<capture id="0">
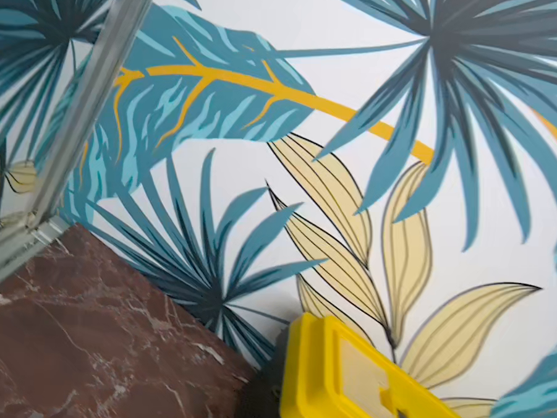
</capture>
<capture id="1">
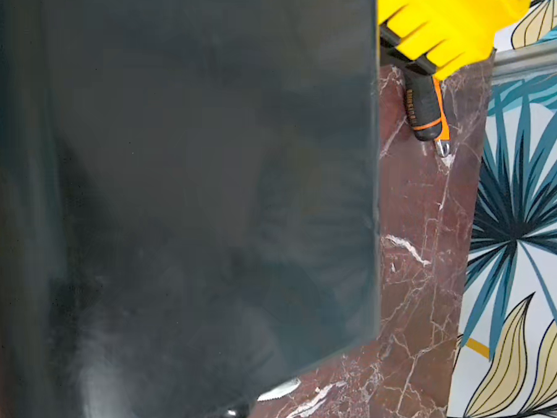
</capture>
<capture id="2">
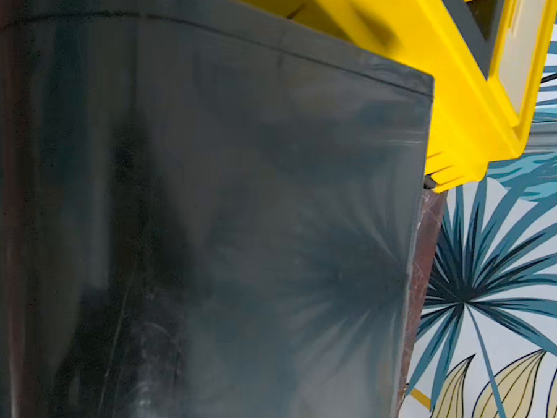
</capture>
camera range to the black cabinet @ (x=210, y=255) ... 0.110 m
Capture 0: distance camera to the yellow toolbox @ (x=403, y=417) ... 0.482 m
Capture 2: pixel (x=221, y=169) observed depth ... 0.110 m
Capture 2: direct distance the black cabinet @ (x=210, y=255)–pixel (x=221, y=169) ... 0.021 m
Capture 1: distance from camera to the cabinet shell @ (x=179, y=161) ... 0.136 m
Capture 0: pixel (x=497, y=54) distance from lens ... 0.513 m
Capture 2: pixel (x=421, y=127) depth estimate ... 0.200 m
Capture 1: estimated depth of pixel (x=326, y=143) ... 0.192 m
